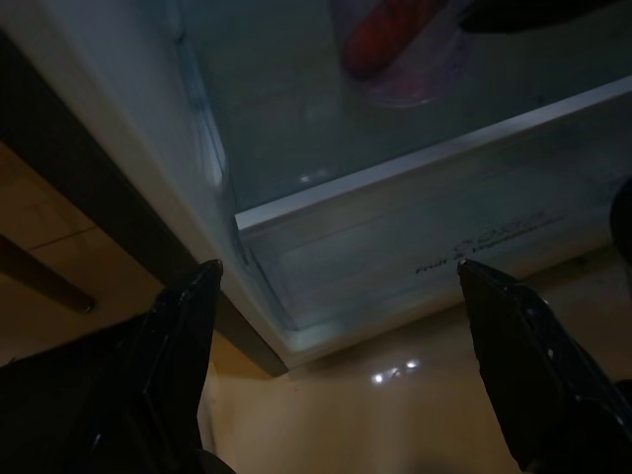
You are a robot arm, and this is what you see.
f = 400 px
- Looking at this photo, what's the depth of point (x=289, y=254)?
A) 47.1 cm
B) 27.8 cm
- B) 27.8 cm
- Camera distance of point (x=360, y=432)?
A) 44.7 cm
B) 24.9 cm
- A) 44.7 cm
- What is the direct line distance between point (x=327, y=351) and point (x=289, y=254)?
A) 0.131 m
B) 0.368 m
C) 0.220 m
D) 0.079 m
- C) 0.220 m
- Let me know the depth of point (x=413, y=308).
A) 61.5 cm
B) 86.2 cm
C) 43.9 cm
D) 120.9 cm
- C) 43.9 cm
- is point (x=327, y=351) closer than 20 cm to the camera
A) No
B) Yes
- A) No
